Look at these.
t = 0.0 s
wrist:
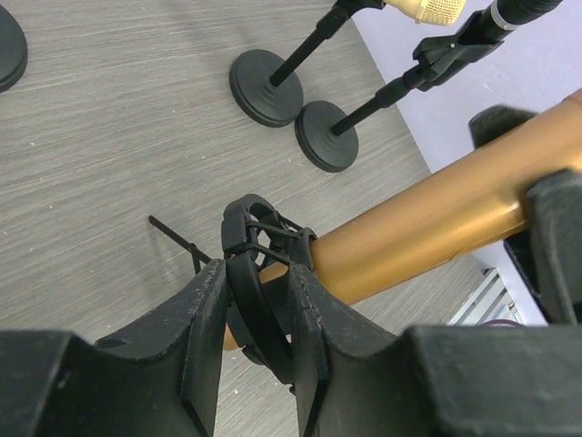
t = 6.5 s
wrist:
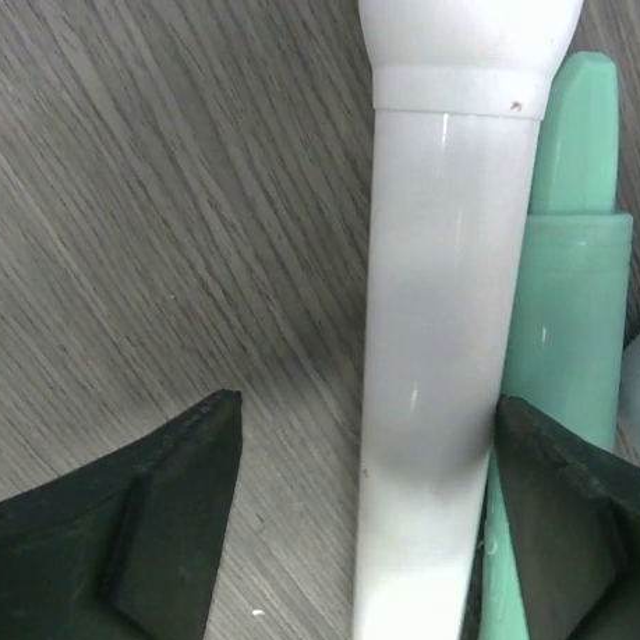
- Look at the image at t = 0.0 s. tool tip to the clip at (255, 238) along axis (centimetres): 1.4
